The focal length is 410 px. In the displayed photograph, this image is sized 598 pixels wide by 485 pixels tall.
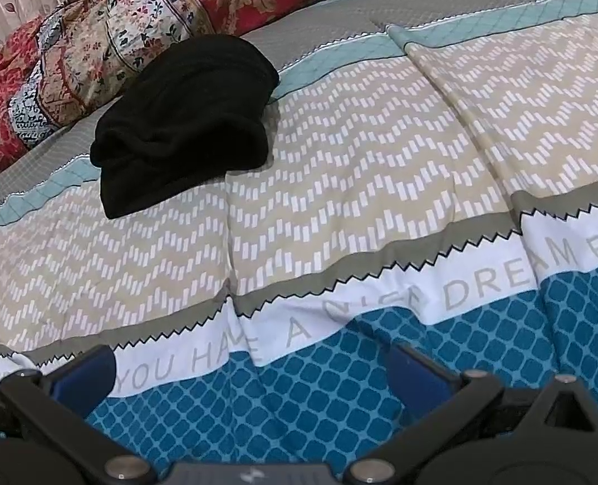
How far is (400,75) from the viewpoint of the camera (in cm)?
40.5

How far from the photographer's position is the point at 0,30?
0.959 meters

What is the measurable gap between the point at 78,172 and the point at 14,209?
14.1 cm

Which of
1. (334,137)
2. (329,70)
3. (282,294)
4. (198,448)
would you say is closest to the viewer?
(198,448)

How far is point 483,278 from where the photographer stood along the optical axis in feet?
0.712

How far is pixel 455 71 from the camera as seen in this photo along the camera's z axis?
0.378m

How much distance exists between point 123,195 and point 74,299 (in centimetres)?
10.6

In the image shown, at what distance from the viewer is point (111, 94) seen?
617 millimetres

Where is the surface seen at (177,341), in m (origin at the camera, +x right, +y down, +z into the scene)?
(-0.080, 0.065, 0.262)

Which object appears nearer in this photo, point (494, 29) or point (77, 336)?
point (77, 336)

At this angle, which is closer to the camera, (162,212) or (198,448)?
(198,448)

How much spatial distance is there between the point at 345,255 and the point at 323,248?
0.058ft

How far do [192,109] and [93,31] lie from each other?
565 mm

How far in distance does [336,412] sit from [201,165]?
0.255m

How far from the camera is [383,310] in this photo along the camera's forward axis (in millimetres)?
226

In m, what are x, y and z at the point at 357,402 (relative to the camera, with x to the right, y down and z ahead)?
(0.030, 0.079, 0.196)

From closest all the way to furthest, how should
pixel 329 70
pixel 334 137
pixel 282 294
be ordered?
pixel 282 294 < pixel 334 137 < pixel 329 70

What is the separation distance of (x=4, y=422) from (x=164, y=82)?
1.134 ft

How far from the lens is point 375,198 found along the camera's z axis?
11.34 inches

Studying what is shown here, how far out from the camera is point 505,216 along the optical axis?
0.783ft

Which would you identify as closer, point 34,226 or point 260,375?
point 260,375

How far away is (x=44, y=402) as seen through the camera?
6.6cm

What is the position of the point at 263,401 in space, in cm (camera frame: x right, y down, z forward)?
(-1.8, 8.6, 21.2)
